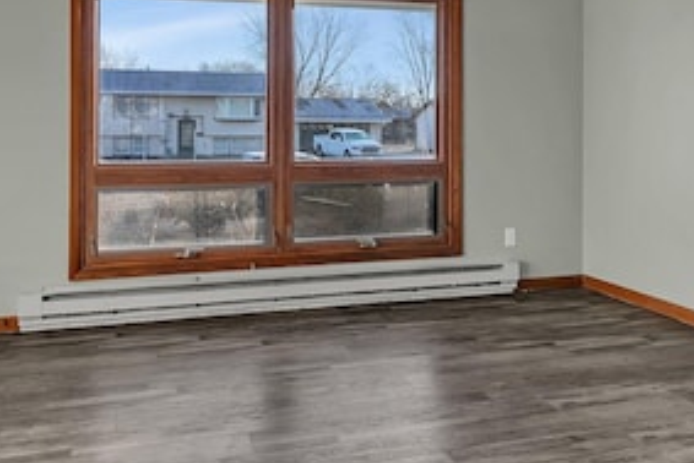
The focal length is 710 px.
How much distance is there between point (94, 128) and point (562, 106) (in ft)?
10.4

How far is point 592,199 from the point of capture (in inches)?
201

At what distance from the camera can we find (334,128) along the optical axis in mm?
4676

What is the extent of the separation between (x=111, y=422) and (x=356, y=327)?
1.62 m

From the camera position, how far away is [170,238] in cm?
444

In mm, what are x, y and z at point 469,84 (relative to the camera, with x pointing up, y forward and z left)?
(1027, 4818, -847)

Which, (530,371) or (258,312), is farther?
(258,312)

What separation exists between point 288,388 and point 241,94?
1966mm

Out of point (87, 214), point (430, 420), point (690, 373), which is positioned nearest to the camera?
point (430, 420)

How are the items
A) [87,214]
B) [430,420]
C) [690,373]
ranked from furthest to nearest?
[87,214], [690,373], [430,420]

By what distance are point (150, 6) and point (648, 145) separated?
327 cm

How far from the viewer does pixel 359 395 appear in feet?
10.6

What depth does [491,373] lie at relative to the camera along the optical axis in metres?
3.47

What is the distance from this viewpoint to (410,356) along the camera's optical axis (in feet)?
12.2

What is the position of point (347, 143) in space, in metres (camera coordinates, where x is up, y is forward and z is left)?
(0.60, 4.71, 0.00)

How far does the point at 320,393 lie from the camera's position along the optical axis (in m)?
3.25

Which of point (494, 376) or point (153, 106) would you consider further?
point (153, 106)

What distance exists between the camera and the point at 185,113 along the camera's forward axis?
4.36 meters

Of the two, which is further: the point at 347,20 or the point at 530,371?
the point at 347,20

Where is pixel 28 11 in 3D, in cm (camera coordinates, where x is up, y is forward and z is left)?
(125, 390, 180)

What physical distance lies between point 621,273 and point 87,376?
3393 mm

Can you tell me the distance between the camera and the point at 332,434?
2839 millimetres

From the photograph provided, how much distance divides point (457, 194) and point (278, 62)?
1515 millimetres
